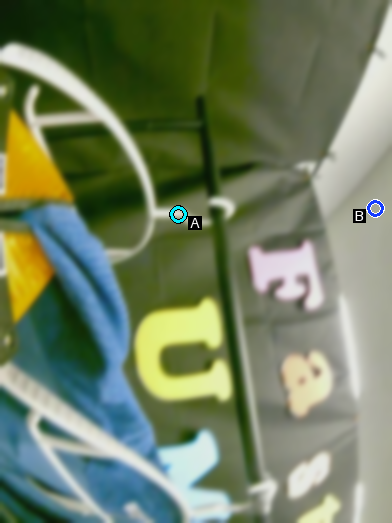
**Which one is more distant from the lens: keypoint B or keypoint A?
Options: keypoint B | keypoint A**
keypoint B

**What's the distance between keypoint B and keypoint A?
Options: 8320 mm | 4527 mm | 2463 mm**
2463 mm

